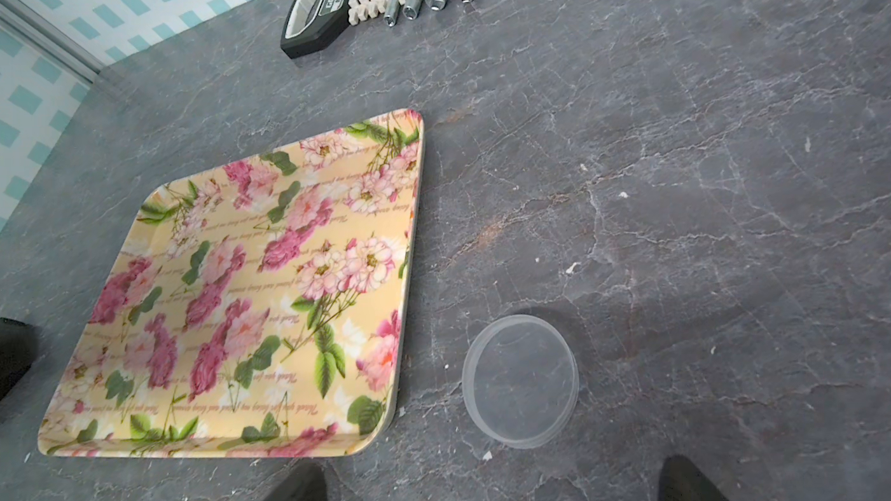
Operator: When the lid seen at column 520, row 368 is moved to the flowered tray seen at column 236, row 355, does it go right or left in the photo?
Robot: left
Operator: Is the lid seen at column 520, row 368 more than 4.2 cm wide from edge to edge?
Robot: yes
